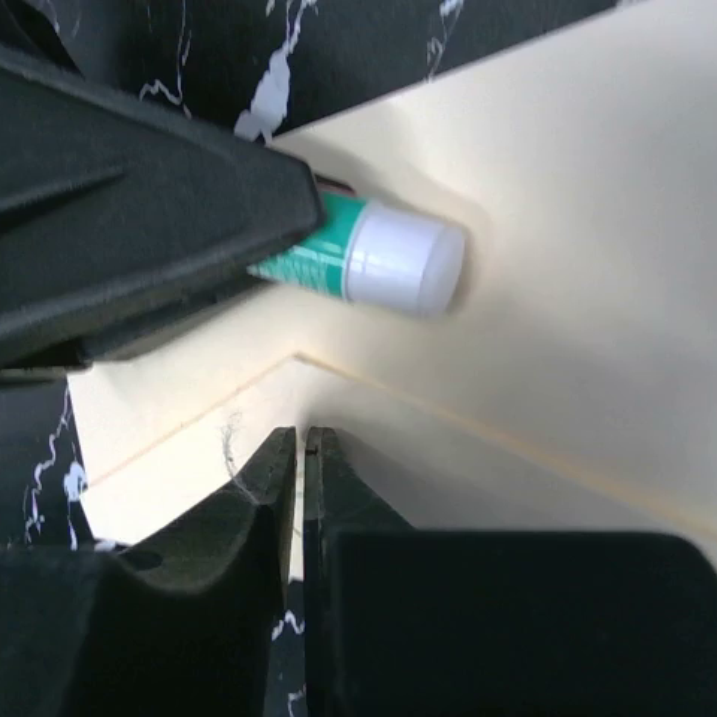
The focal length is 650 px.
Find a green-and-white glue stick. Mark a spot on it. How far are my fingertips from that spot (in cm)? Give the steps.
Where the fingertips would meet: pixel (297, 442), depth ~ 14.9 cm
Green-and-white glue stick: pixel (380, 257), depth ~ 11.2 cm
Ahead = object depth - fingertip depth = 11.2 - 14.9 = -3.7 cm
Right of the fingertips ~ 1.6 cm
Down from the fingertips ~ -3.6 cm
Distance = sqrt(ahead**2 + right**2 + down**2) = sqrt((-3.7)**2 + 1.6**2 + (-3.6)**2) = 5.4 cm
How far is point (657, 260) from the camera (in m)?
0.10
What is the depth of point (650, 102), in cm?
10.1
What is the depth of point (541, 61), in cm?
10.9
